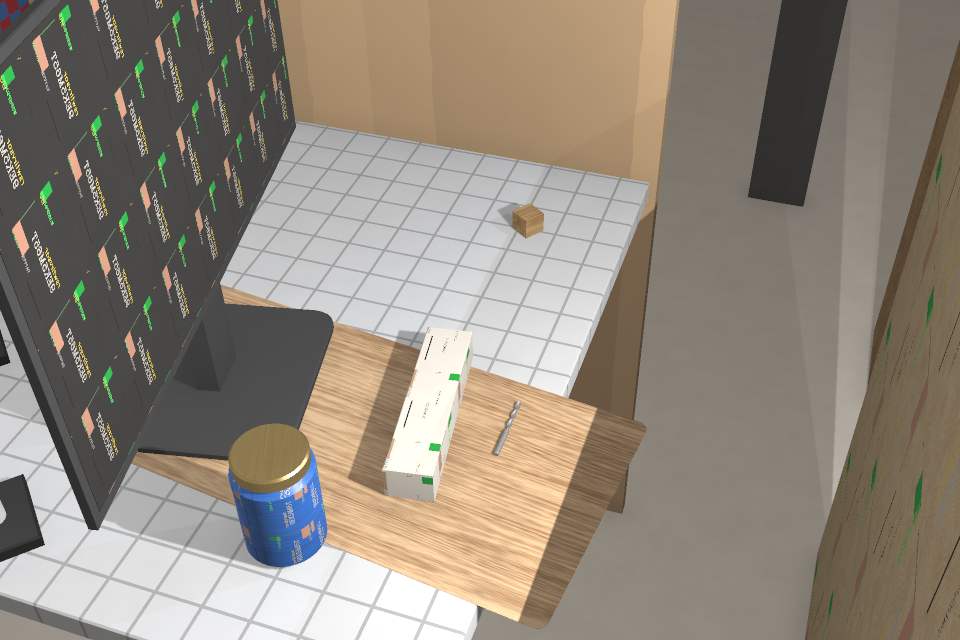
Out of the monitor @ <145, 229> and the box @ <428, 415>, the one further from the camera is the box.
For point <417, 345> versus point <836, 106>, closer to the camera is point <417, 345>.
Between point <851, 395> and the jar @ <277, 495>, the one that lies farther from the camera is point <851, 395>.
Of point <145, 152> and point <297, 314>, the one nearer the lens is point <145, 152>.
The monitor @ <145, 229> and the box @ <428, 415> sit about 32.1cm from each other.
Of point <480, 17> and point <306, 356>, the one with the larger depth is point <480, 17>.
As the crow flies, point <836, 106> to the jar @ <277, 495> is 230.7cm.
